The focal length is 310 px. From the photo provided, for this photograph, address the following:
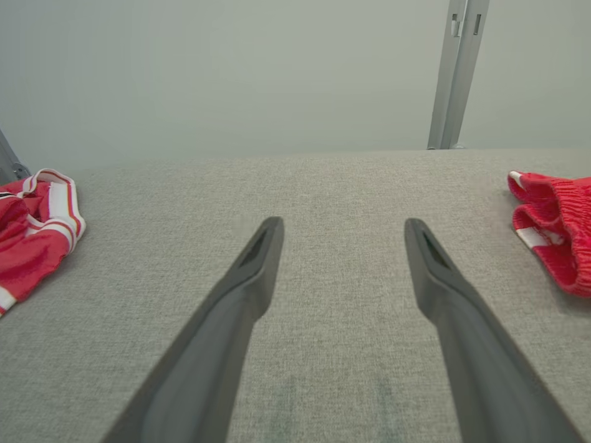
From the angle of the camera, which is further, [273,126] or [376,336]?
[273,126]

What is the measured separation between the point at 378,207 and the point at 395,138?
45.1cm

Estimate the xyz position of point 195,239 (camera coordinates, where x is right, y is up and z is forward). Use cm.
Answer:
(-8.0, -1.4, 25.7)

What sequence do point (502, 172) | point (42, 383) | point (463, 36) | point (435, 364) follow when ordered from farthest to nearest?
point (463, 36), point (502, 172), point (42, 383), point (435, 364)

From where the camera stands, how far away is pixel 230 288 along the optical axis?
0.254 ft

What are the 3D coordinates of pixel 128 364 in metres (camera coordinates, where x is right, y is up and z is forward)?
(-0.092, -0.079, 0.180)

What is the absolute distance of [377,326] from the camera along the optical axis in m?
0.175

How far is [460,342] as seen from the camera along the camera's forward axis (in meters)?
0.066

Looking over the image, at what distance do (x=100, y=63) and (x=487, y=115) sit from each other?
31.67 inches

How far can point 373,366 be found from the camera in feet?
0.522

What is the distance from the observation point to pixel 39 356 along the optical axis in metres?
0.192

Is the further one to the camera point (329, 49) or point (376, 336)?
point (329, 49)

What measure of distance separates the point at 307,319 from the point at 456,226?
0.142m

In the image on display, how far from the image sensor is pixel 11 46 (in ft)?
2.017

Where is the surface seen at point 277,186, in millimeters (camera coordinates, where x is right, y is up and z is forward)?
(-17, 36, 314)

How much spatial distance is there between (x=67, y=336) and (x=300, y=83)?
21.86 inches

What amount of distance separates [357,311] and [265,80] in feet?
1.811

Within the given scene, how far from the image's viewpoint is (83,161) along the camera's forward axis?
2.509ft

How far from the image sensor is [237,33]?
0.565m

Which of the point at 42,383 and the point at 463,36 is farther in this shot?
the point at 463,36

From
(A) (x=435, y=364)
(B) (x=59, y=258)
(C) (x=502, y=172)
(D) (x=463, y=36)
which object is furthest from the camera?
(D) (x=463, y=36)

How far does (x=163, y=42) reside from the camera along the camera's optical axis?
1.925 feet

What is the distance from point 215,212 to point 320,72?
1.429 ft
